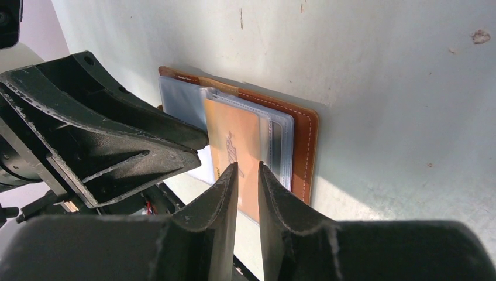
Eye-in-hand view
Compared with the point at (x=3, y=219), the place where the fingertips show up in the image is higher.
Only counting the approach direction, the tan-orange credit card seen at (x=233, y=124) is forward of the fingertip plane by 3 cm.
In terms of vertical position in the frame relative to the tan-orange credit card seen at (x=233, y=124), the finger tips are further down.
